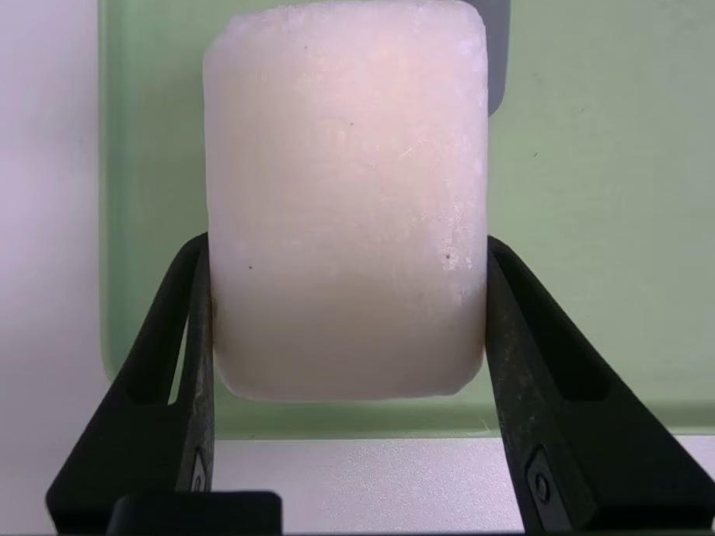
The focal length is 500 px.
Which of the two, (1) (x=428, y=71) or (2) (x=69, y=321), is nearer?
(1) (x=428, y=71)

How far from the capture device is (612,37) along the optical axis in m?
0.200

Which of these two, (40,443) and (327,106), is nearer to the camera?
(327,106)

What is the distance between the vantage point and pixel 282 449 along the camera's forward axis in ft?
0.621

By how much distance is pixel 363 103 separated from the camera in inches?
3.68

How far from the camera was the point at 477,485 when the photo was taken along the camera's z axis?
192 millimetres

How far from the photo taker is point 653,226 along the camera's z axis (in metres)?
0.198

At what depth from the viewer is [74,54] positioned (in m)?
0.192

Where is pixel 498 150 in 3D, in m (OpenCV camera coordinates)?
(0.053, -0.045, 0.196)

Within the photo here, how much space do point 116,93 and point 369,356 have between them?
0.162m

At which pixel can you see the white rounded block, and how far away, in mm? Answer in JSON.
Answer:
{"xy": [344, 202], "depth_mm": 95}

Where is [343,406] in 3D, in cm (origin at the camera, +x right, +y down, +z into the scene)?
(-0.6, 5.2, 19.0)

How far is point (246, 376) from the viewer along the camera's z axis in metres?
0.101

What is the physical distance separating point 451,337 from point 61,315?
0.161m

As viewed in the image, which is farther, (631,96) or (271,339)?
(631,96)

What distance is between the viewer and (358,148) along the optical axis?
94 mm

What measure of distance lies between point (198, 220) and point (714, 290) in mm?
193

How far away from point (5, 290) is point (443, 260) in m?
0.181
